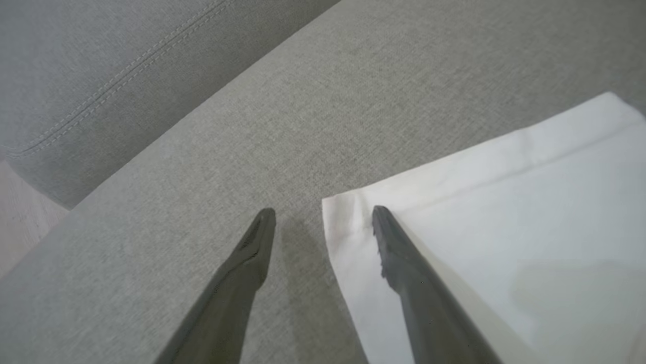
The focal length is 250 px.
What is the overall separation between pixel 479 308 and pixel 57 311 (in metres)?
0.20

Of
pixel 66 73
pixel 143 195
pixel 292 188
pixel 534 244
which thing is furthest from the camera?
pixel 66 73

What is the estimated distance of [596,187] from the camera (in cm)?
8.6

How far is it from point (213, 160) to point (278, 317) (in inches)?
3.44

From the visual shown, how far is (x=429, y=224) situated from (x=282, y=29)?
0.27m

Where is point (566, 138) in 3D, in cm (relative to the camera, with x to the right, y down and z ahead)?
(9.8, -2.2, 9.6)

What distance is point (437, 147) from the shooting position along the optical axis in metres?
0.11

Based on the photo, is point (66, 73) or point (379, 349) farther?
point (66, 73)

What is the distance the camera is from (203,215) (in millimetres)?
121

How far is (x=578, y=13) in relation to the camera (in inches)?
4.66

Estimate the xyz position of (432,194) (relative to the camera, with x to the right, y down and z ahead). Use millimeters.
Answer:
(45, 1, 100)

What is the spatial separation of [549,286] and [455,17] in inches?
5.50

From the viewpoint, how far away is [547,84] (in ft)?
0.35

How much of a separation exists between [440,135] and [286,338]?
0.11m

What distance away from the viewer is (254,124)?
137 mm

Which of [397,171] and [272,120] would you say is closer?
[397,171]

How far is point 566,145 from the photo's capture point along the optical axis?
0.10m

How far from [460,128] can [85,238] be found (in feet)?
0.68

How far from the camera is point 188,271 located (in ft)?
0.37

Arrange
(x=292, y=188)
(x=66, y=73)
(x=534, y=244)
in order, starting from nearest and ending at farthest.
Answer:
(x=534, y=244), (x=292, y=188), (x=66, y=73)

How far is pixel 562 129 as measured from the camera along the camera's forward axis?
9.7 cm

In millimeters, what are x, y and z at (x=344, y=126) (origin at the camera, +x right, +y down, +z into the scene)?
(10, -33, 121)

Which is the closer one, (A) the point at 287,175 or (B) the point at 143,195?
(A) the point at 287,175
